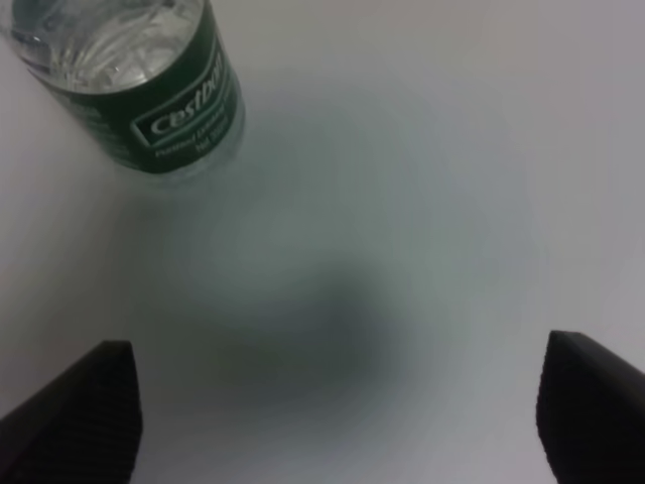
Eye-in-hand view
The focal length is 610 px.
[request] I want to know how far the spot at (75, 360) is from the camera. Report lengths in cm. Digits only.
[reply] 22.5
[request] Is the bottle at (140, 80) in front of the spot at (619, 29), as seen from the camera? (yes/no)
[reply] yes
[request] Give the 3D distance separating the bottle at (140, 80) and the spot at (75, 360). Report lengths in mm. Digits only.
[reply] 110
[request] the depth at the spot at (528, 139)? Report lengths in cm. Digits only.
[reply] 24.3
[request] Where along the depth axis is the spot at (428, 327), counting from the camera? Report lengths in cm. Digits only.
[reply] 22.1
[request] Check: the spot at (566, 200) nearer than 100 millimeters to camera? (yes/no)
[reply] no
